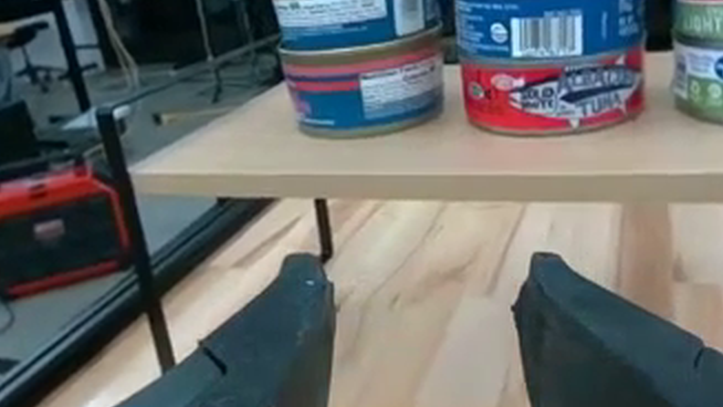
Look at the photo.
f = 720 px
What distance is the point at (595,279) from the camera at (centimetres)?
52.6 cm.

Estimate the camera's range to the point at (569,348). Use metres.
0.085 m.

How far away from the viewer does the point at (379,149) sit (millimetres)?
368 mm.

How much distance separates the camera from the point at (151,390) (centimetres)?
6.6 cm.

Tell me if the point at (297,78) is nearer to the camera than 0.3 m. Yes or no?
No.

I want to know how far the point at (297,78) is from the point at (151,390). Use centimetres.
34.0 cm.

